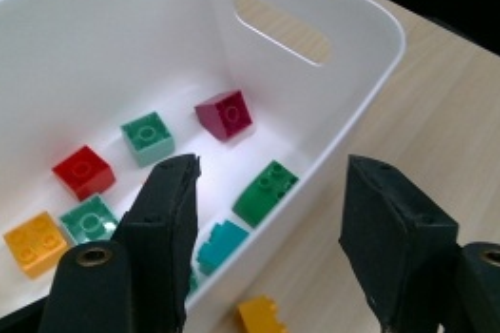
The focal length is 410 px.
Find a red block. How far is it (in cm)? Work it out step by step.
Position in the image: (84, 174)
Opposite edges: (70, 156), (100, 191)
Size in pixels = sqrt((100 - 70)^2 + (191 - 156)^2) = 46 px
Physical size: about 3.5 cm
Distance from the camera = focal length * physical size / size in pixels = 410 * 3.5 / 46 = 31.2 cm
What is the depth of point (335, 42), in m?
0.267
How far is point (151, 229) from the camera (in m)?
0.073
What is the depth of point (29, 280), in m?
0.277
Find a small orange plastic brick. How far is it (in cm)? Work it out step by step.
Position in the image: (35, 240)
Opposite edges: (24, 222), (50, 267)
Size in pixels = sqrt((50 - 24)^2 + (267 - 222)^2) = 52 px
Physical size: about 3.5 cm
Distance from the camera = focal length * physical size / size in pixels = 410 * 3.5 / 52 = 27.6 cm
